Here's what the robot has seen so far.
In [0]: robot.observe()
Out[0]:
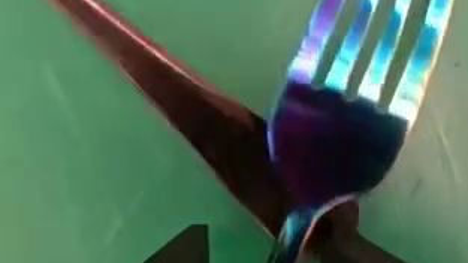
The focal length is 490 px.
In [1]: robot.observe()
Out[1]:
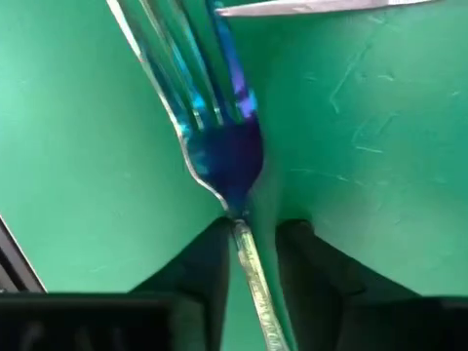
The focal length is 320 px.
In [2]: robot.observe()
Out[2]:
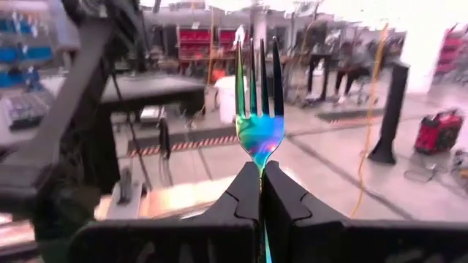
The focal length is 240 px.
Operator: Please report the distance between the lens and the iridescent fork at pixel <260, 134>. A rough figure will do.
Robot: The depth of the iridescent fork at pixel <260, 134> is 5 in.
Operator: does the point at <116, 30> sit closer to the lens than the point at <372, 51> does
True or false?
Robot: true
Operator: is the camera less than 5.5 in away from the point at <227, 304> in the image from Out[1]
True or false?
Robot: true
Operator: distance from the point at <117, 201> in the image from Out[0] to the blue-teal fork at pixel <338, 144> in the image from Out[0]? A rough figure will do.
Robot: The straight-line distance between the point at <117, 201> in the image from Out[0] and the blue-teal fork at pixel <338, 144> in the image from Out[0] is 2 in.
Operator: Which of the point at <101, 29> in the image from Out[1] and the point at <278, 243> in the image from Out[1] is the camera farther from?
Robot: In terms of distance to the camera, between the point at <101, 29> in the image from Out[1] and the point at <278, 243> in the image from Out[1] the larger belongs to the point at <278, 243> in the image from Out[1].
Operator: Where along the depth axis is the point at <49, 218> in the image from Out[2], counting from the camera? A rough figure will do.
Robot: Relative to the camera, the point at <49, 218> in the image from Out[2] sits at a depth of 10 in.
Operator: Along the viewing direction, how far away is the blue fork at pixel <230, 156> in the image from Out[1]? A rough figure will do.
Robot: The blue fork at pixel <230, 156> in the image from Out[1] sits 3 in from the camera.
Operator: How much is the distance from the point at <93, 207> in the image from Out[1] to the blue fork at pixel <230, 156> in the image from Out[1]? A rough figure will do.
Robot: A straight line from the point at <93, 207> in the image from Out[1] to the blue fork at pixel <230, 156> in the image from Out[1] would be 2 in long.
